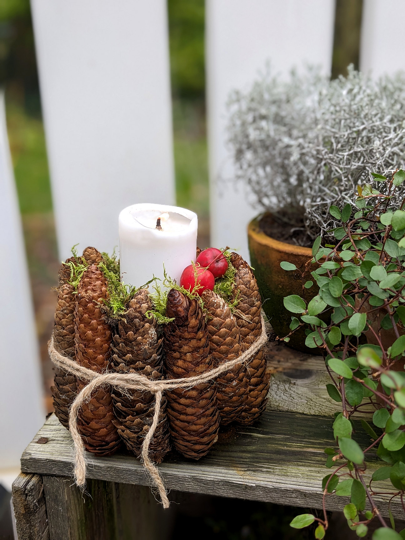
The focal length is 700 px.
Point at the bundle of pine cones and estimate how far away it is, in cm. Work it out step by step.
Position in the image: (158, 361)
Edges: (55, 346), (269, 377)
Span in the image = √((269 − 55)² + (377 − 346)²) = 216 px
Real span ≈ 16.0 cm
Distance from the camera = focal length × real span / span in the image = 700 × 16.0 / 216 = 51.9 cm
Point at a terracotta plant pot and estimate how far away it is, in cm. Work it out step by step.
Position in the image: (279, 280)
Edges: (256, 217), (301, 350)
Span in the image = √((301 − 256)² + (350 − 217)²) = 140 px
Real span ≈ 12.8 cm
Distance from the camera = focal length × real span / span in the image = 700 × 12.8 / 140 = 64.0 cm
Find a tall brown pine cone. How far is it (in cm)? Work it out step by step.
Position in the image: (97, 362)
Edges: (89, 266), (100, 454)
Span in the image = √((100 − 89)² + (454 − 266)²) = 188 px
Real span ≈ 13.9 cm
Distance from the camera = focal length × real span / span in the image = 700 × 13.9 / 188 = 51.8 cm
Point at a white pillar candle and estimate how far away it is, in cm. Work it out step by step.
Position in the image: (156, 242)
Edges: (121, 272), (192, 212)
Span in the image = √((192 − 121)² + (272 − 212)²) = 93 px
Real span ≈ 7.1 cm
Distance from the camera = focal length × real span / span in the image = 700 × 7.1 / 93 = 53.4 cm
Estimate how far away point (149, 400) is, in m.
0.51
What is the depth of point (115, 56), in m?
0.80
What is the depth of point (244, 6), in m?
0.78
